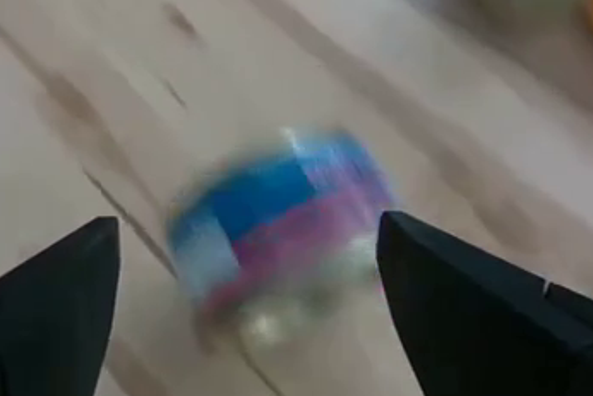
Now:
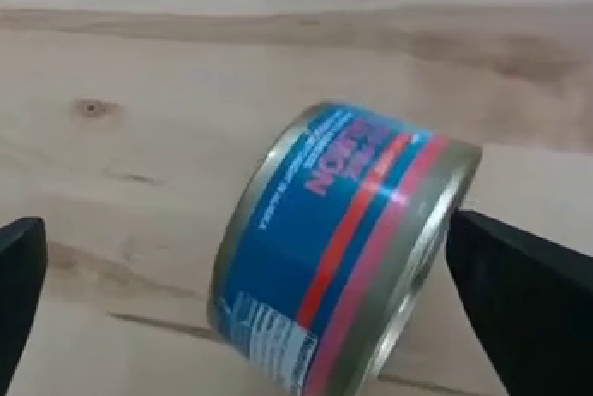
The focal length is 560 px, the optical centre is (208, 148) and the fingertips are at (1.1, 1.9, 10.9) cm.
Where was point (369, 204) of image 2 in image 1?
[332, 211]
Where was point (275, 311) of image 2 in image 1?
[221, 229]
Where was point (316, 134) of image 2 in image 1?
[336, 148]
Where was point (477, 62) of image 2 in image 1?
[468, 197]
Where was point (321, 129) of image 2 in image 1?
[339, 146]
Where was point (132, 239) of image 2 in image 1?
[137, 132]
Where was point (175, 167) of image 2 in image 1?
[208, 106]
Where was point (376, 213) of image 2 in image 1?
[331, 219]
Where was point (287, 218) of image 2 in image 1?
[276, 181]
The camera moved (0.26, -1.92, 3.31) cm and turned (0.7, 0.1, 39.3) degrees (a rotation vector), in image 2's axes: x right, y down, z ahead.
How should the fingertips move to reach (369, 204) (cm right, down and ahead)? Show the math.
Match in image 1: (332, 211)
Lens distortion: small
Without the rotation = (332, 211) rotated by (-0.7, -0.1, -39.3) degrees = (345, 125)
Parallax in y = 125 − 204 = -79 px
Pixels from centre = 125 − 148 = -23 px
Depth = (focal length × move down − pixels from centre × move ahead) ÷ parallax = (560 × (-1.92) − (-23) × 3.31) ÷ (-79) = (-1075.2 − (-76.13)) ÷ (-79) = -999.07 ÷ (-79) = 12.6 cm
Right of the camera = (x − centre x) × depth ÷ focal length = (369 − 208) × 12.6 ÷ 560 = 3.6 cm
Down from the camera = (y − centre y) × depth ÷ focal length = (204 − 148) × 12.6 ÷ 560 = 1.3 cm
Offset = (right, down, depth) − fingertips = (3.6, 1.3, 12.6) − (1.1, 1.9, 10.9) = (2.5, -0.6, 1.7) cm
Is that point where the fingertips would close? no
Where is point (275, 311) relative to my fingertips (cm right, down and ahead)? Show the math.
Match in image 1: (221, 229)
Lens distortion: small
Without the rotation = (221, 229) rotated by (-0.7, -0.1, -39.3) degrees = (271, 209)
Parallax in y = 209 − 311 = -102 px
Pixels from centre = 209 − 148 = 61 px
Depth = (focal length × move down − pixels from centre × move ahead) ÷ parallax = (560 × (-1.92) − 61 × 3.31) ÷ (-102) = (-1075.2 − 201.91) ÷ (-102) = -1277.11 ÷ (-102) = 12.5 cm
Right of the camera = (x − centre x) × depth ÷ focal length = (275 − 208) × 12.5 ÷ 560 = 1.5 cm
Down from the camera = (y − centre y) × depth ÷ focal length = (311 − 148) × 12.5 ÷ 560 = 3.6 cm
Offset = (right, down, depth) − fingertips = (1.5, 3.6, 12.5) − (1.1, 1.9, 10.9) = (0.4, 1.7, 1.6) cm
Is that point where the fingertips would close? no
